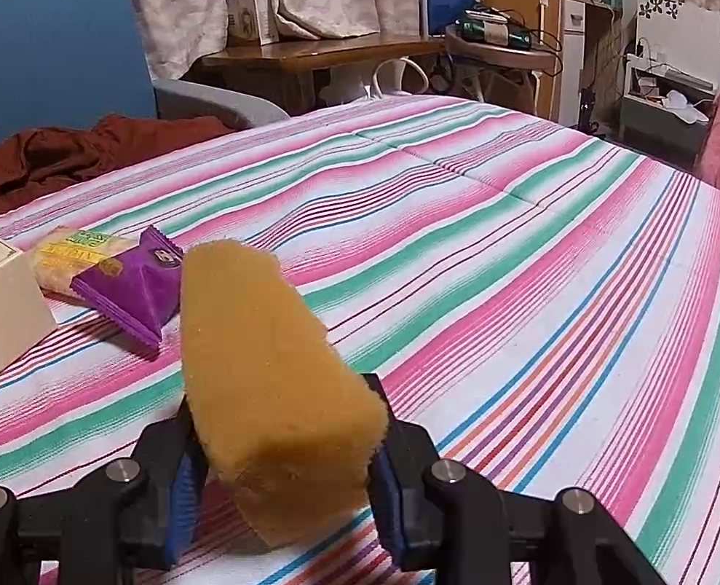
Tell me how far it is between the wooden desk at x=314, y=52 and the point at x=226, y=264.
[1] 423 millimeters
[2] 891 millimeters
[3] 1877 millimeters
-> 2
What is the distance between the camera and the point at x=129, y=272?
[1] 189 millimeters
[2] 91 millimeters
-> 1
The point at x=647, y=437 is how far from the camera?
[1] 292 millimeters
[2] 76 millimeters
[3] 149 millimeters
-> 3
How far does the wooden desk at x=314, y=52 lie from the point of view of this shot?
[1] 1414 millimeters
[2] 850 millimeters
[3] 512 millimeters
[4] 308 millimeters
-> 2
